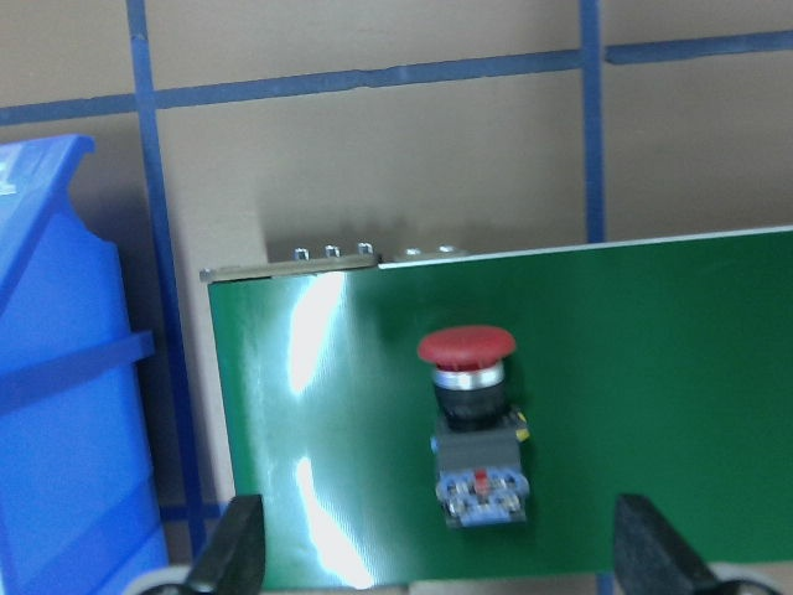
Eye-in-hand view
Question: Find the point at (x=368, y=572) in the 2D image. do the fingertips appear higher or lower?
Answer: Higher.

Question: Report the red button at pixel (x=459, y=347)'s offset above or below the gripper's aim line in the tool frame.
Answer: 3 cm up.

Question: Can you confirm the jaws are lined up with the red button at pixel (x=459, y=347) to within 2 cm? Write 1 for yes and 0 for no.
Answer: 0

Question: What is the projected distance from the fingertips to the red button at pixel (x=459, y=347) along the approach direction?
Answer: About 9 cm.

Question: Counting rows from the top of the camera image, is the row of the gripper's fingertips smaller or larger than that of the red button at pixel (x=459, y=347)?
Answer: Larger.

